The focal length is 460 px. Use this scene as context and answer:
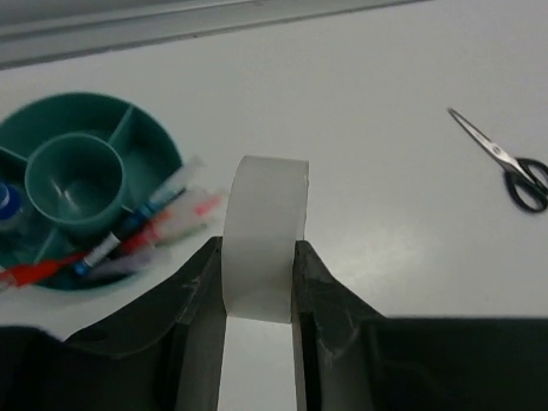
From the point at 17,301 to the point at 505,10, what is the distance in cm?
64.9

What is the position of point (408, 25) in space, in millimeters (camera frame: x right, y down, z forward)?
(162, -216, 548)

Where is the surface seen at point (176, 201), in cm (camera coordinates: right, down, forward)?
(-6.6, -0.3, 31.4)

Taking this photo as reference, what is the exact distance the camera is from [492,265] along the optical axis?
0.495m

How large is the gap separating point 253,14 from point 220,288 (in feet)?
1.503

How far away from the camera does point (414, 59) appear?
1.764 feet

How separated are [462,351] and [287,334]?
412mm

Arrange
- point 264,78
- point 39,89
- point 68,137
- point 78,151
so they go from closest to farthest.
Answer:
point 68,137, point 78,151, point 39,89, point 264,78

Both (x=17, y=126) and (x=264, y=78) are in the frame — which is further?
(x=264, y=78)

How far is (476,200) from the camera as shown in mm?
510

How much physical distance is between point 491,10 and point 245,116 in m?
0.367

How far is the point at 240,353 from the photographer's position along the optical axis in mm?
418

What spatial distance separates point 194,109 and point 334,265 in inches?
8.21

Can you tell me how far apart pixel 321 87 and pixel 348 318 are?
1.465 feet

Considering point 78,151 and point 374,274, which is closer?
point 78,151

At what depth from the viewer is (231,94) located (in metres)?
0.476

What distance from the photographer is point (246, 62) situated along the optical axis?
1.603 feet

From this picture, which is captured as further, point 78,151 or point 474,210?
point 474,210

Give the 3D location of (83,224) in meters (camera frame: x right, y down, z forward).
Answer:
(-0.123, 0.012, 0.300)

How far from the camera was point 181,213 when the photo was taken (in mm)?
307

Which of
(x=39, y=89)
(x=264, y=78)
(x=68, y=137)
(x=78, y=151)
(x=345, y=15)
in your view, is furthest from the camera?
(x=345, y=15)

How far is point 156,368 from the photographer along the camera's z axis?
0.213ft

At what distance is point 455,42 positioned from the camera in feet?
1.830
